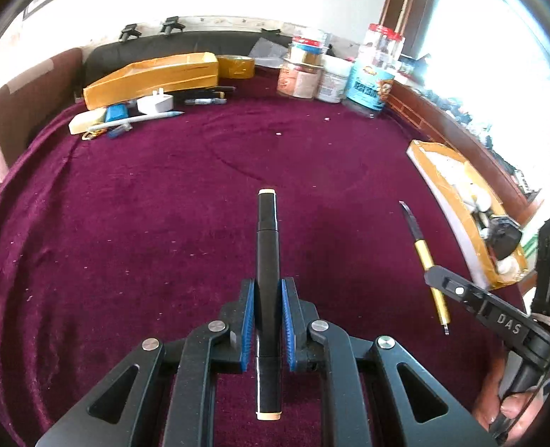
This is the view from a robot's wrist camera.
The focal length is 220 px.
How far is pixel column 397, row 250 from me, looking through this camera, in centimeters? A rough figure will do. 19
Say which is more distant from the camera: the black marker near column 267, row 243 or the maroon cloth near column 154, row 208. maroon cloth
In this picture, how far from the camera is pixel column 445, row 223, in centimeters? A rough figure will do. 24
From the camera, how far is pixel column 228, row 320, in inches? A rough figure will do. 3
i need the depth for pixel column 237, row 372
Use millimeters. 65
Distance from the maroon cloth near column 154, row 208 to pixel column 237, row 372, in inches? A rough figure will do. 6
